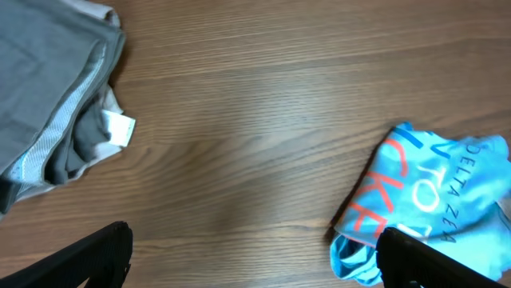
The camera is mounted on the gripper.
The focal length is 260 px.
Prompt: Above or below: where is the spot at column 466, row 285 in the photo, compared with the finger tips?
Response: The spot at column 466, row 285 appears below the finger tips in the photo.

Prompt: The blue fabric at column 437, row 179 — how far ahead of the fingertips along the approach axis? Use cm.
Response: The blue fabric at column 437, row 179 is 19.3 cm ahead.

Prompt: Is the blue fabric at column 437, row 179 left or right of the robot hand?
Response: Right!

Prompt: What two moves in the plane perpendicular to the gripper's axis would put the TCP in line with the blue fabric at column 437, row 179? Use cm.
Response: Move 22.1 cm right and 10.5 cm down.

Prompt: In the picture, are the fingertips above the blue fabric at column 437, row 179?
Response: No.

